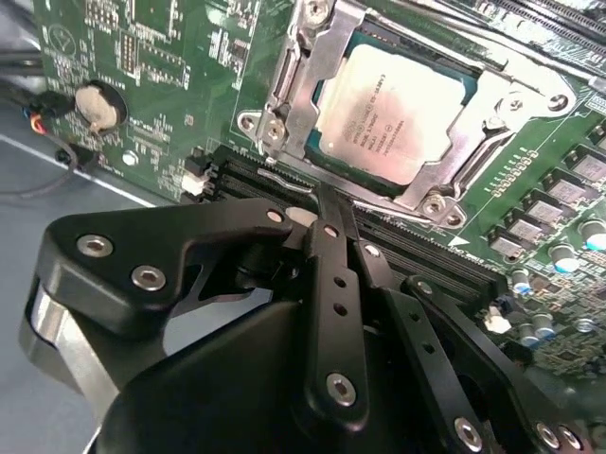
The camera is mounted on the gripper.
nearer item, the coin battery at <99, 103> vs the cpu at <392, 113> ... The cpu.
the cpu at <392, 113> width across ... 1.9 inches.
